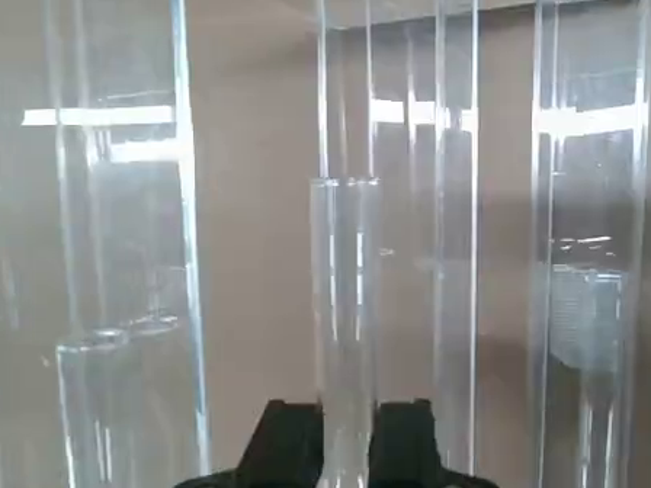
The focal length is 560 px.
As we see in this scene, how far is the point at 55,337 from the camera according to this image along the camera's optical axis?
462 millimetres

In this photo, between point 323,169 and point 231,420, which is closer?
point 323,169

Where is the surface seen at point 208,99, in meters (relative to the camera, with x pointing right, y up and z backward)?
(-0.071, 0.089, -0.355)

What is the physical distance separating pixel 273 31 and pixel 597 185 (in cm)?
19.6

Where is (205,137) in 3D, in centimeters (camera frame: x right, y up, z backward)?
(-7.4, 6.6, -36.0)

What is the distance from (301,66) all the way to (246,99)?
0.043 m

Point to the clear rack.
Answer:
(417,118)

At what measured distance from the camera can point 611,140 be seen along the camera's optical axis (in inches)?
9.33

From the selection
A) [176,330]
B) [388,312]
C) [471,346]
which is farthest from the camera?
[176,330]

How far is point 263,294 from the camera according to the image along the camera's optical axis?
352 mm

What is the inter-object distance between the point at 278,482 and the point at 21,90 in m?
0.435

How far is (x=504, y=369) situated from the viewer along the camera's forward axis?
10.88 inches

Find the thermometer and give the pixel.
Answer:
(349,320)

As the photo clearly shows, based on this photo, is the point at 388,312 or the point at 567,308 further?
the point at 388,312

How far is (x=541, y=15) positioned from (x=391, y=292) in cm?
15.4

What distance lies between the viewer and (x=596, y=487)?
25.9 centimetres

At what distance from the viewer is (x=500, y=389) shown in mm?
279

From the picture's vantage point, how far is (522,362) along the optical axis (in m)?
0.271

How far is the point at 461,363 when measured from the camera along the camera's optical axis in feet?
0.942
